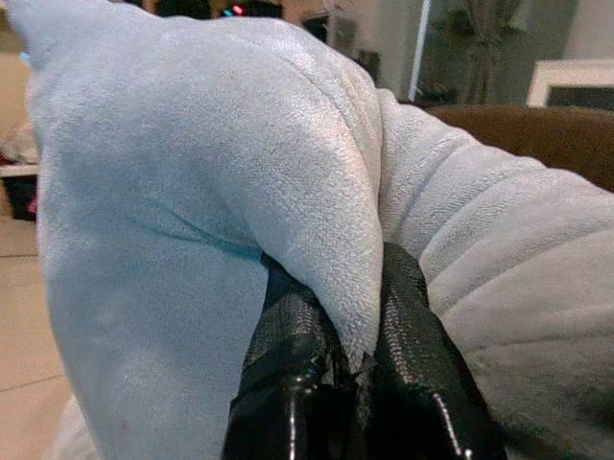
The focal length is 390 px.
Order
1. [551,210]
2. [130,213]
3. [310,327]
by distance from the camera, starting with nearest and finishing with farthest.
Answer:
[310,327]
[551,210]
[130,213]

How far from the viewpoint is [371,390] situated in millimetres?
60

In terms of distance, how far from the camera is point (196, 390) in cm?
10.4

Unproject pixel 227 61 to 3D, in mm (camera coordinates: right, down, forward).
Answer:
(-18, -37, 87)

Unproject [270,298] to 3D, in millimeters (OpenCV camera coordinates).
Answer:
(-7, 13, 69)

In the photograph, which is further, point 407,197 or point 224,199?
point 407,197

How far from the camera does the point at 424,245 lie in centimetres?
10.6

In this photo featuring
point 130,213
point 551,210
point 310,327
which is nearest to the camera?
point 310,327

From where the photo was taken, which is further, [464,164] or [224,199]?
[464,164]

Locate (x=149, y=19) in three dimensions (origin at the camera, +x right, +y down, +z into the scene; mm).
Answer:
(-48, -63, 118)

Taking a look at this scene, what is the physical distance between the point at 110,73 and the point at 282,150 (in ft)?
0.189

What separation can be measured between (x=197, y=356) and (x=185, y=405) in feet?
0.041

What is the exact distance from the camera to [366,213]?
0.234 feet

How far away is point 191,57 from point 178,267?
0.054m

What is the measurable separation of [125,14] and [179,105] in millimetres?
60

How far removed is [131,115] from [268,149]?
0.038m

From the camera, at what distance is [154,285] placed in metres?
0.110

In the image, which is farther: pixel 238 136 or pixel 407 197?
pixel 407 197

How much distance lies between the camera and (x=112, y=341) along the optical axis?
0.116m

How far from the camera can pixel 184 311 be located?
0.356 feet

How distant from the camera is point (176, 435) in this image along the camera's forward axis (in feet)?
0.338

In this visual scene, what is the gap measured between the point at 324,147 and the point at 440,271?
4.5 centimetres

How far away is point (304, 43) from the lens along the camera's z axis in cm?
10.2
